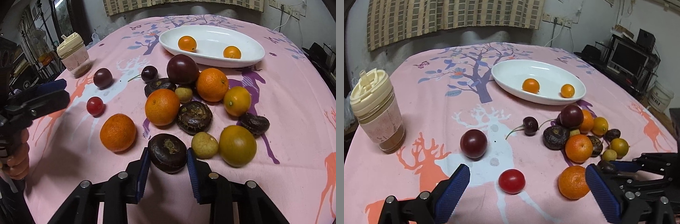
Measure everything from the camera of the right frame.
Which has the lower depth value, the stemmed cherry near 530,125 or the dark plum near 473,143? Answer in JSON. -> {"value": "dark plum"}
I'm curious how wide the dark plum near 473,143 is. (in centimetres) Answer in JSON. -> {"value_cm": 3.8}
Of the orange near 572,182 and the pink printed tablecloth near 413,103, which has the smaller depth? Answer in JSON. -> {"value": "orange"}
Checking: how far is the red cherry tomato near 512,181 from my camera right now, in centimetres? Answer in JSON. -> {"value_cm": 14.9}
